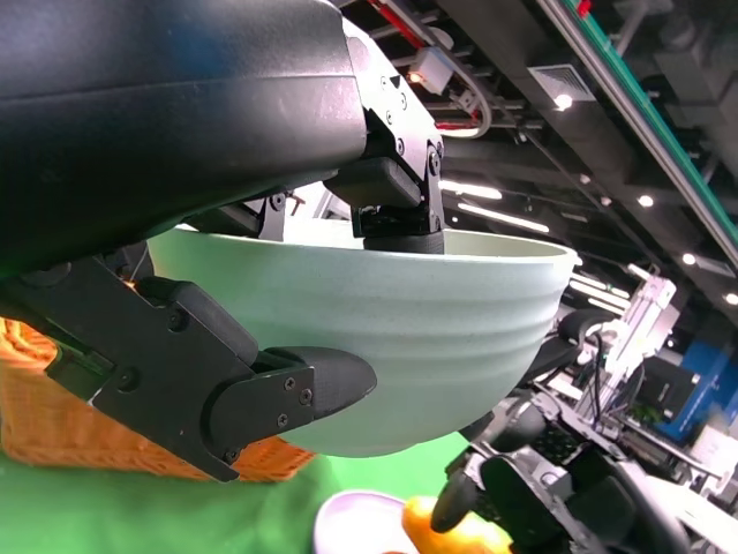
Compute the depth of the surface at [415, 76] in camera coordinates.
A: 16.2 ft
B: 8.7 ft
A
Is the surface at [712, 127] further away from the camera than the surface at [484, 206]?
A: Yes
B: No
B
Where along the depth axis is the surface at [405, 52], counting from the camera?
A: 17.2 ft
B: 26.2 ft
A
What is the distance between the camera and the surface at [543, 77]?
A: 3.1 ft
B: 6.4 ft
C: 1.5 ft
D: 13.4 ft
D
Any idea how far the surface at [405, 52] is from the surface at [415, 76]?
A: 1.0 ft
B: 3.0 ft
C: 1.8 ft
C
